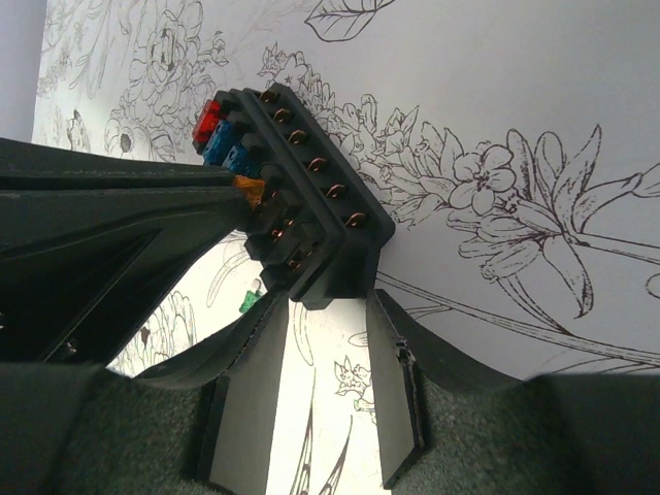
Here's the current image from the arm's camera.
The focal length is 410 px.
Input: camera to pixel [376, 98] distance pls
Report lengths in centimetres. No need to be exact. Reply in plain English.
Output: The estimated depth of pixel [376, 98] from the camera is 16 centimetres.
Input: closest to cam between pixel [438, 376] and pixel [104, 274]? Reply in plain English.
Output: Checking pixel [438, 376] against pixel [104, 274], the one with less depth is pixel [438, 376].
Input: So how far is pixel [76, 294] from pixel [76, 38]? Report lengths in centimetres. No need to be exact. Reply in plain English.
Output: The segment joining pixel [76, 294] and pixel [76, 38] has a length of 43 centimetres.
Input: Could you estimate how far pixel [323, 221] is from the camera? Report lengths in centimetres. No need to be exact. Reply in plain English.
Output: Seen from the camera, pixel [323, 221] lies at a depth of 14 centimetres.
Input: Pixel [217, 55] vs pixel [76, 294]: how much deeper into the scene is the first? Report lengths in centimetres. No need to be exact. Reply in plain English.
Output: Behind pixel [76, 294], at a greater camera distance, sits pixel [217, 55], by 12 centimetres.
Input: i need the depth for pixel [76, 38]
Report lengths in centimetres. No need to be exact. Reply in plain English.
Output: Pixel [76, 38] appears at a camera distance of 42 centimetres.
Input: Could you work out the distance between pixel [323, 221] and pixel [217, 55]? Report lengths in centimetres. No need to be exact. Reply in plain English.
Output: The direct distance between pixel [323, 221] and pixel [217, 55] works out to 15 centimetres.
